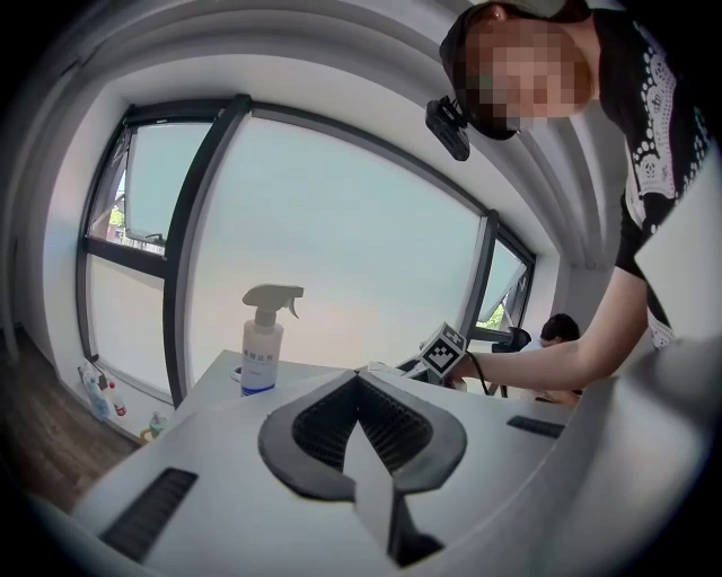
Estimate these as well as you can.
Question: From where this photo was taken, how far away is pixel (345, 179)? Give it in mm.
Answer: Estimated at 753 millimeters.

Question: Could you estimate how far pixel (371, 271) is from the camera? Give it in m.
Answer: 0.852 meters or so.

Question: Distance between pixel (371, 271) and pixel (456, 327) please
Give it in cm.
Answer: Best guess: 72.8 centimeters.

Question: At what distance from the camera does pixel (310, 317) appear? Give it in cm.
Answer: It's roughly 79.8 centimeters from the lens.

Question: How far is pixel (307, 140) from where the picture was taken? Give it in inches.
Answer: Pixel (307, 140) sits about 26.4 inches away.

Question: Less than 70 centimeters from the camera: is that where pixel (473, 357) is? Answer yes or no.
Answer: yes

